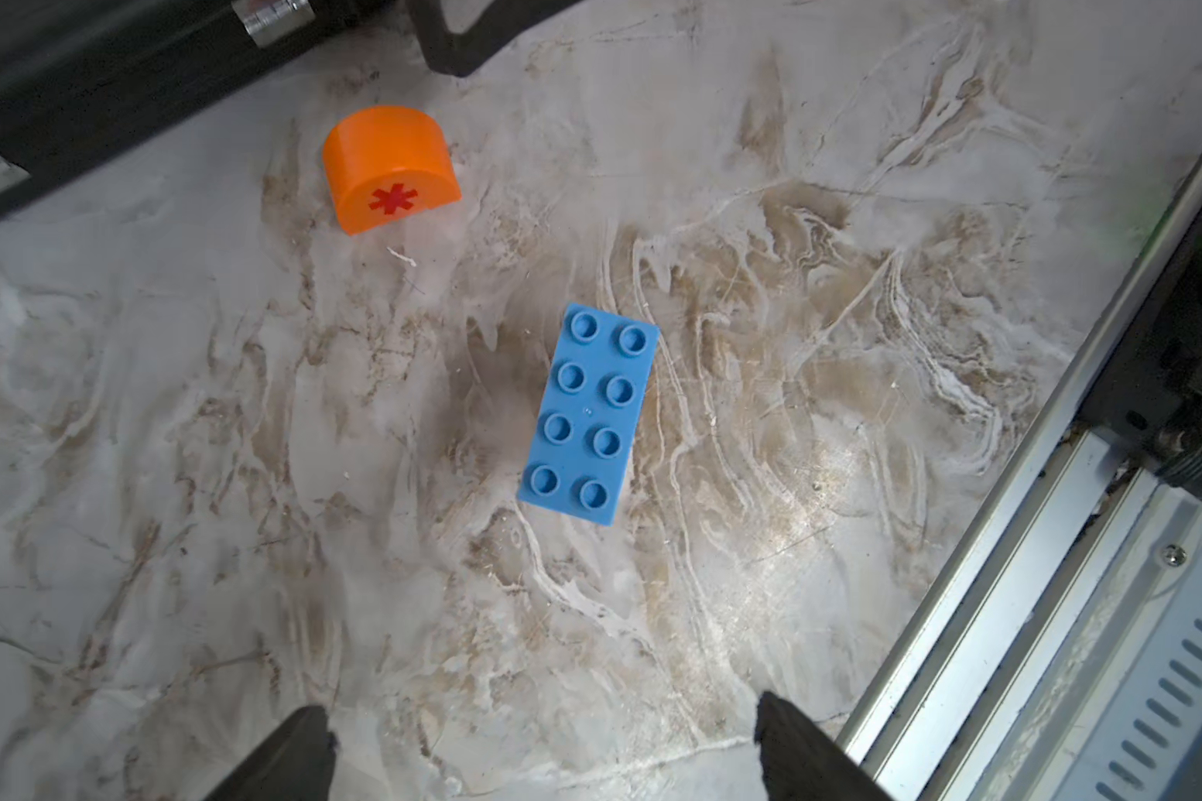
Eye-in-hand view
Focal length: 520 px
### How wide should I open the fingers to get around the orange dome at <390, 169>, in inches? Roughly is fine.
2 in

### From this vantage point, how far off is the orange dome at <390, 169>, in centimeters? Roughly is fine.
24 cm

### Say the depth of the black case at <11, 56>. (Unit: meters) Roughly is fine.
0.22 m

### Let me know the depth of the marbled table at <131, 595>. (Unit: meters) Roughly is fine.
0.27 m

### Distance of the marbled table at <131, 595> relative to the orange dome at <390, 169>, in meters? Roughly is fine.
0.24 m

